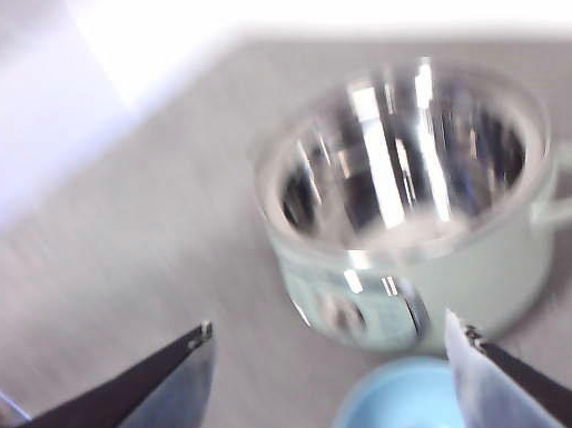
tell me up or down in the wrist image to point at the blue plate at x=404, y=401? down
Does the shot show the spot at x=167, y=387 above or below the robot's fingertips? below
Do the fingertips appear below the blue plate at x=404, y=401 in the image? no
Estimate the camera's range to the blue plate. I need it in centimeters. 37.7 cm
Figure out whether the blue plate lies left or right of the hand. right
